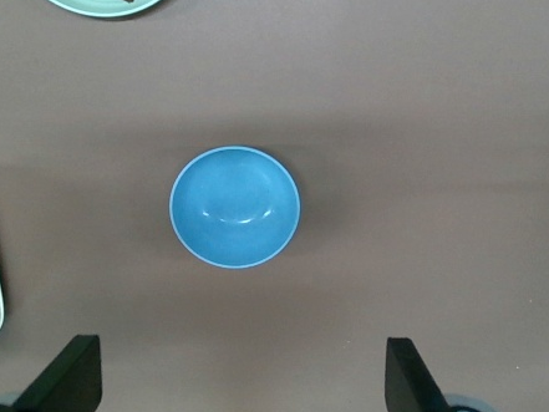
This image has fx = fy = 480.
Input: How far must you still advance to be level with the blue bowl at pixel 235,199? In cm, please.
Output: That'd be 37.8 cm.
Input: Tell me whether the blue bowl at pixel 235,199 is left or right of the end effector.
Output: The blue bowl at pixel 235,199? left.
